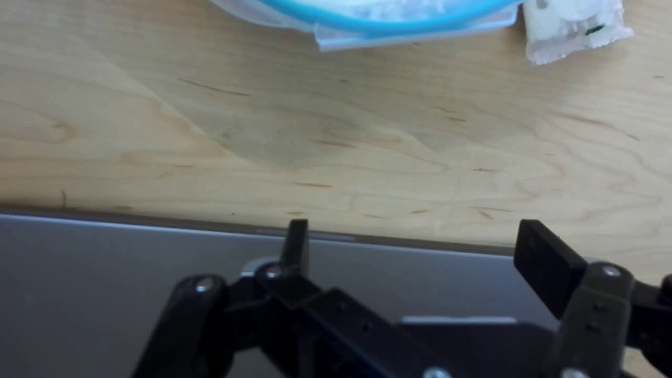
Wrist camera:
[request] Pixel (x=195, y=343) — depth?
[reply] 0.086 m
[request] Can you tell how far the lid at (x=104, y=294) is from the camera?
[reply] 0.206 m
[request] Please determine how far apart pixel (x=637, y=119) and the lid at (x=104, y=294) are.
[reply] 0.317 m
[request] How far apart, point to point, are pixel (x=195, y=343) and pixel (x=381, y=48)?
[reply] 0.161 m
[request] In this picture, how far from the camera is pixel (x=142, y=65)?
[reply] 0.183 m
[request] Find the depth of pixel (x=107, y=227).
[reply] 0.193 m
